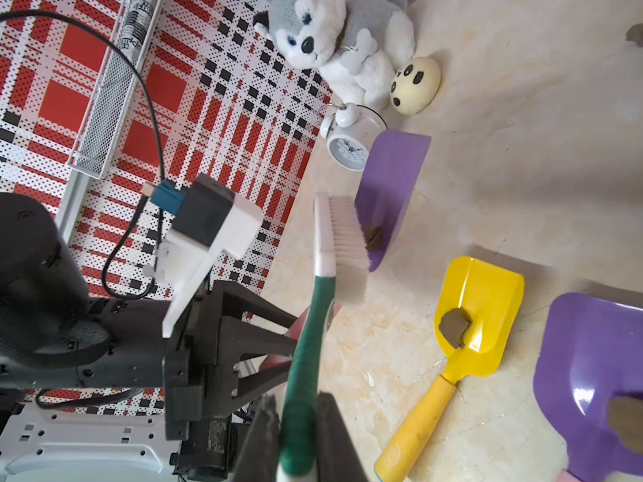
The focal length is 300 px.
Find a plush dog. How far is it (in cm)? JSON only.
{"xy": [351, 39], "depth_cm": 42.9}
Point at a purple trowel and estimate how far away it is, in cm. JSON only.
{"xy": [616, 349], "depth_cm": 17.9}
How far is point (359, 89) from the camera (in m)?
0.472
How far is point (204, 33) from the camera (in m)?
0.621
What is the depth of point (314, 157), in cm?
68.5
